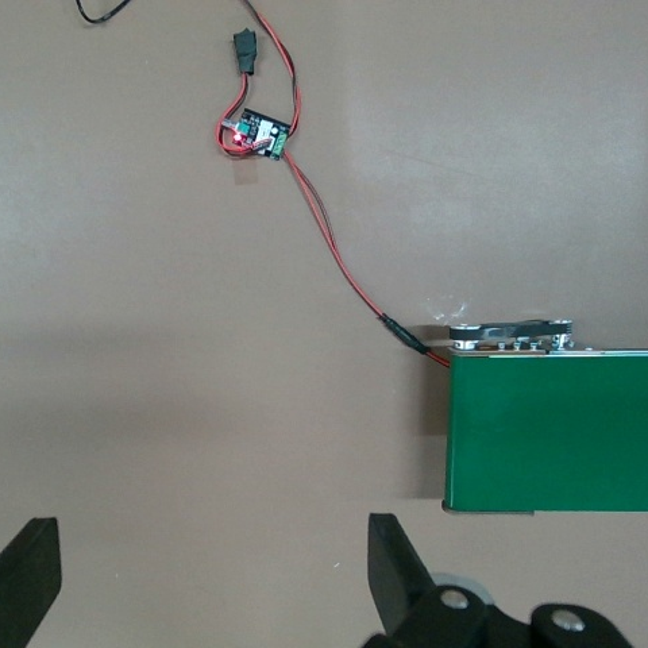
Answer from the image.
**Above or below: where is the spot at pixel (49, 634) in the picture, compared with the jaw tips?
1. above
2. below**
2. below

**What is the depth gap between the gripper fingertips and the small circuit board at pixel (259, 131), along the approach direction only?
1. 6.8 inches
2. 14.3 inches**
2. 14.3 inches

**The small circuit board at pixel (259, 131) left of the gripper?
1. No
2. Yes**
1. No

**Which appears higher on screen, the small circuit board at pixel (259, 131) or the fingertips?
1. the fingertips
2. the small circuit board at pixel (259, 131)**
2. the small circuit board at pixel (259, 131)

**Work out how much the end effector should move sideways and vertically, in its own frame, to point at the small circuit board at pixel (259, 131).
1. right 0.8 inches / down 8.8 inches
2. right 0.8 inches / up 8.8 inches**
2. right 0.8 inches / up 8.8 inches

